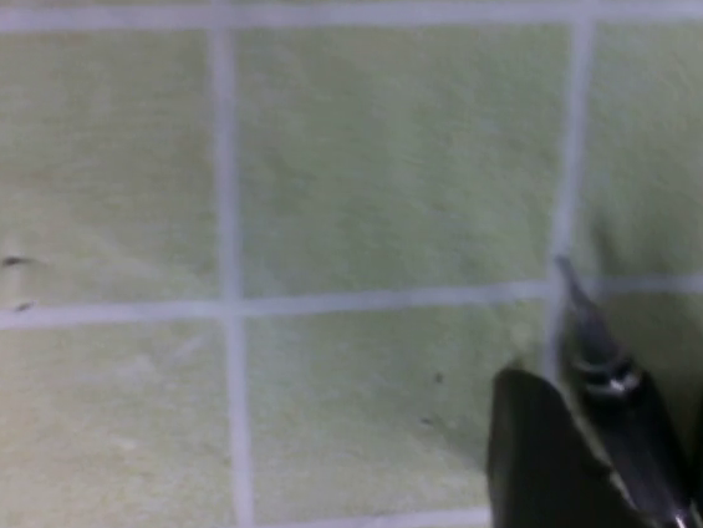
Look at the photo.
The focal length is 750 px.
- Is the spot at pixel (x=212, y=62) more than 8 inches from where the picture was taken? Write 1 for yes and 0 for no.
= 0
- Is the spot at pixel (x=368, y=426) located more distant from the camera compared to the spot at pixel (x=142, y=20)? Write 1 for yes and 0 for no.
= 1
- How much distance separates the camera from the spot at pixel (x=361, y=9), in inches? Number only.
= 4.3
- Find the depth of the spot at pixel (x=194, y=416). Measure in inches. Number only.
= 4.9
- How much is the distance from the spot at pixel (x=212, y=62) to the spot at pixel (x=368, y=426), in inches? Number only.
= 2.5
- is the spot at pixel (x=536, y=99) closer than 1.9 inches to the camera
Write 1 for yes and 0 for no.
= 0
